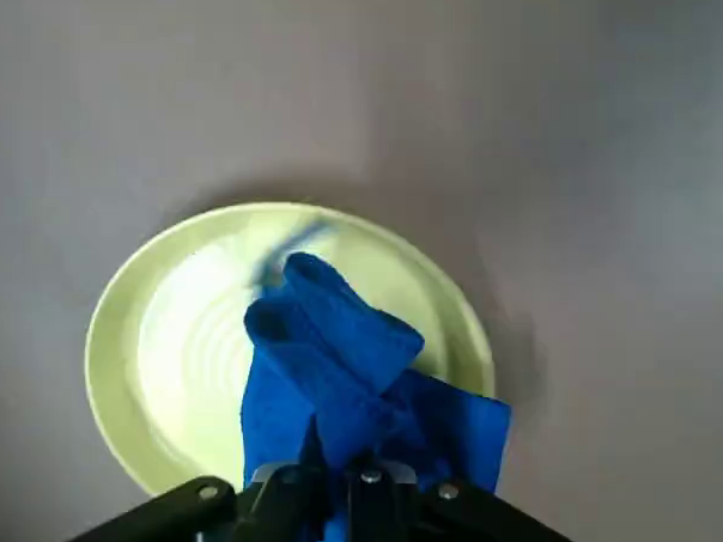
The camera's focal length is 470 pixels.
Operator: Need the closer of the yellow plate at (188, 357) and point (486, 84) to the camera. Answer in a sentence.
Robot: Between point (486, 84) and the yellow plate at (188, 357), the nearer to the camera turns out to be point (486, 84).
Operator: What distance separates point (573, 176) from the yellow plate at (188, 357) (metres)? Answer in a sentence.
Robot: Between point (573, 176) and the yellow plate at (188, 357), the distance is 0.192 m.
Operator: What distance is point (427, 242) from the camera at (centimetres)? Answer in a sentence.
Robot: From where the picture was taken, point (427, 242) is about 20.3 cm away.
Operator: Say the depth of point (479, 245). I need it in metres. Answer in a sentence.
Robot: The camera is separated from point (479, 245) by 0.202 m.
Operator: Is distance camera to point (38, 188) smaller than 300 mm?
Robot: Yes
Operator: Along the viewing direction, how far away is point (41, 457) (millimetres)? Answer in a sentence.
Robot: Point (41, 457) appears at a camera distance of 253 mm.
